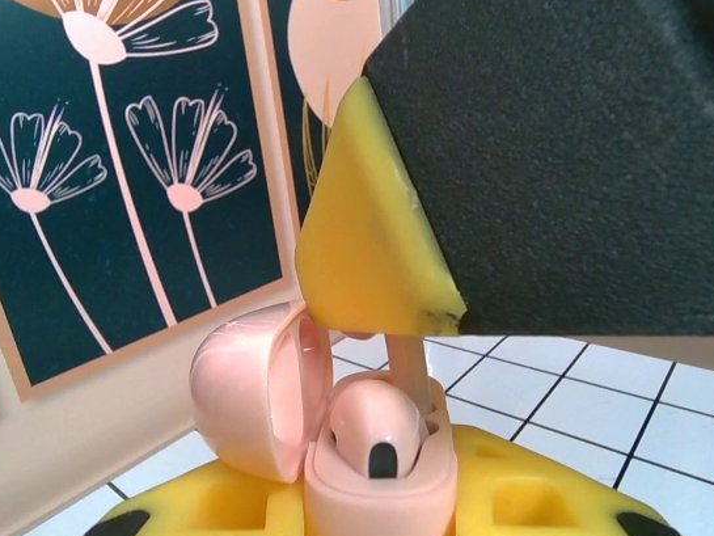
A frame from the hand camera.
object width the pale pink earbud at (379,429) (millimeters):
14
the pale pink earbud at (379,429) depth value (millimeters):
64
the lid at (262,370) z distance from camera (millimeters):
66
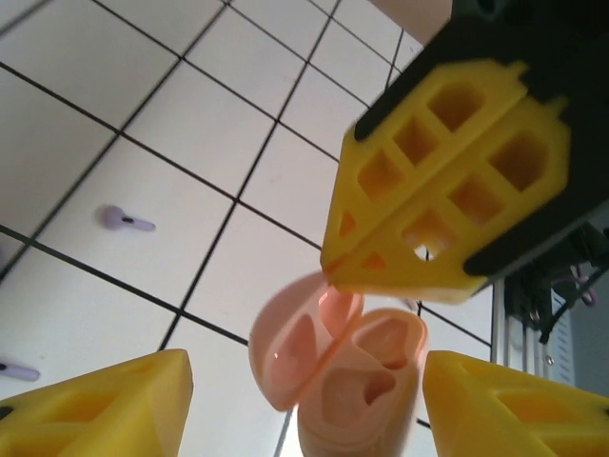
object width the lid at (305,321) (millimeters):
22
the case at (347,364) depth value (millimeters):
95
the lid at (305,321) z distance from camera (millimeters):
94
